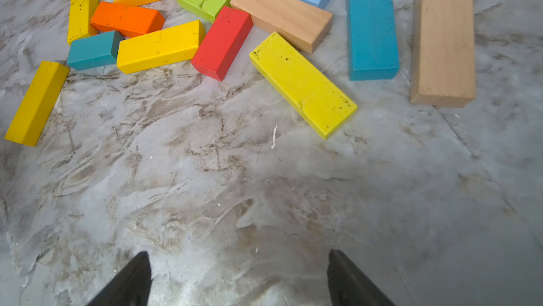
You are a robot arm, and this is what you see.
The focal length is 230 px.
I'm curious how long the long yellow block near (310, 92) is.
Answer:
~8.9 centimeters
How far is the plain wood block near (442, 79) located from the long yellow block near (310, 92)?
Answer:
~8.0 centimeters
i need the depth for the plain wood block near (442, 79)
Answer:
~14.3 centimeters
